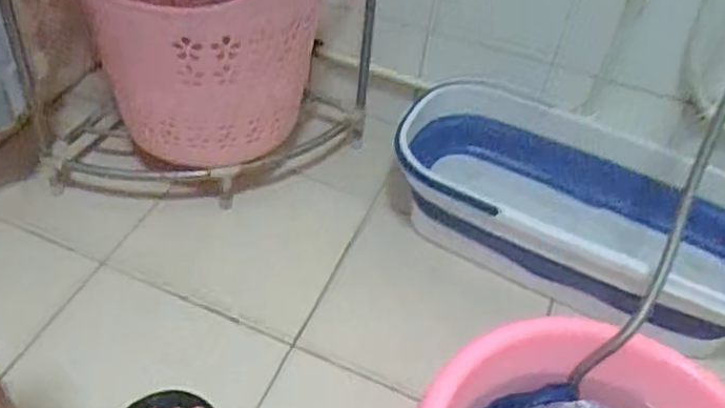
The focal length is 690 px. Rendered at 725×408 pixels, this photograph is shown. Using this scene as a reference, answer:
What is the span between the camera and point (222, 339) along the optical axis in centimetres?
92.9

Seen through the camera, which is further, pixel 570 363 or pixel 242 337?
pixel 242 337

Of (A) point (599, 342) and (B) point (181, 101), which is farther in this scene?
(B) point (181, 101)

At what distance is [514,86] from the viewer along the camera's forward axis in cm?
107.4

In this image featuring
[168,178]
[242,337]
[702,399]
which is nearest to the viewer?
[702,399]

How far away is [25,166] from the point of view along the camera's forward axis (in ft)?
3.410

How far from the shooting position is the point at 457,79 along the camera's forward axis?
3.538ft

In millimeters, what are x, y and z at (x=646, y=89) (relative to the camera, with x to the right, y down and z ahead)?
(414, -168, 1042)

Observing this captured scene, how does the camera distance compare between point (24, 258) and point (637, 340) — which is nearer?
point (637, 340)

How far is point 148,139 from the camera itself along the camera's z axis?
1021mm

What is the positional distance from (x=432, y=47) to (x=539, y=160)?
0.242 m

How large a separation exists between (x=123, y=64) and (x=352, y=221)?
0.421 metres

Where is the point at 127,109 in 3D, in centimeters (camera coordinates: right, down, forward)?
(-34.9, -14.0, 100.8)

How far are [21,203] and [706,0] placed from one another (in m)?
1.027

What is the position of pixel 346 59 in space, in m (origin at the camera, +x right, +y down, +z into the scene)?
(-0.030, -0.257, 1.229)

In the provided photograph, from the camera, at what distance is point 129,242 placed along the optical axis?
1.093 m

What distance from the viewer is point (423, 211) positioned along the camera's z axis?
101.8 centimetres

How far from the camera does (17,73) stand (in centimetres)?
92.8

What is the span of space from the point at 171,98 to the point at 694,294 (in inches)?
27.53

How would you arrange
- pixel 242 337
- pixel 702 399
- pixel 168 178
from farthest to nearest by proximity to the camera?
pixel 168 178, pixel 242 337, pixel 702 399

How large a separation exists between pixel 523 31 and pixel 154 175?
59.9 cm

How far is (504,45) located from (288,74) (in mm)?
348

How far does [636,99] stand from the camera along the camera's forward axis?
41.50 inches
